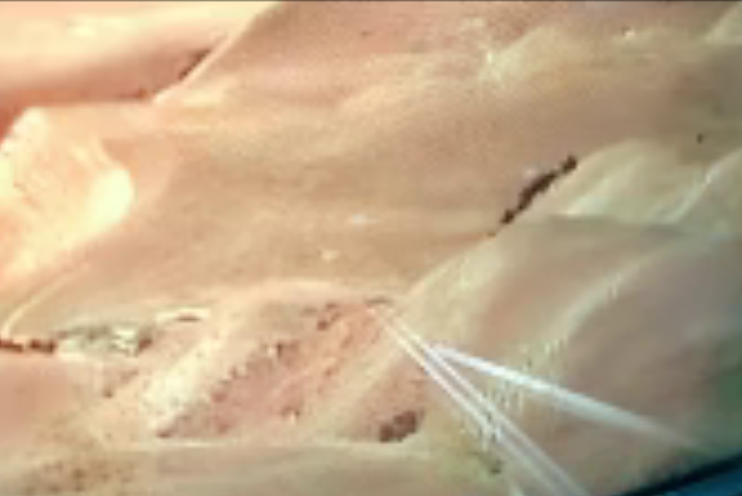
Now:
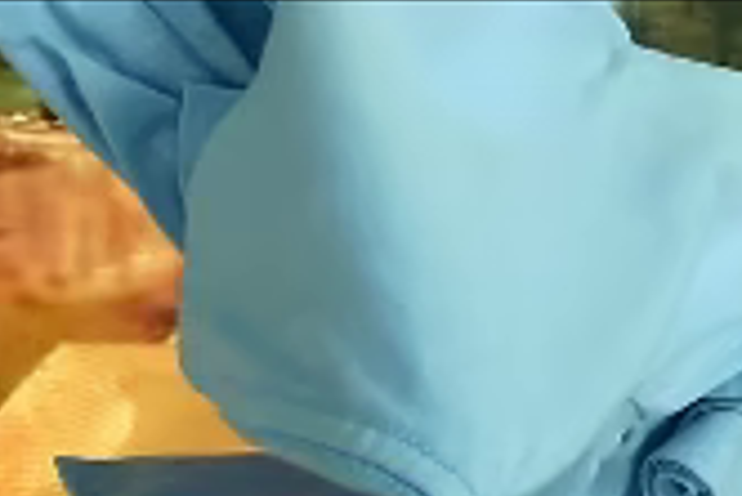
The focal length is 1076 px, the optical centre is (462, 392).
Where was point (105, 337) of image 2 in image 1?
out of view
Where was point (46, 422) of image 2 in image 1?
out of view
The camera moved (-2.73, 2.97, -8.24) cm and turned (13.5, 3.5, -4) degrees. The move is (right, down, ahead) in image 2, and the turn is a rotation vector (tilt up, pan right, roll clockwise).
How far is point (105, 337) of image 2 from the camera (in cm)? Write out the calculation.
Match in image 1: out of view, so can't triangulate
Depth ≈ 35.1 cm
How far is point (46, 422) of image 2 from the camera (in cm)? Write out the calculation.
Match in image 1: out of view, so can't triangulate
Depth ≈ 35.0 cm
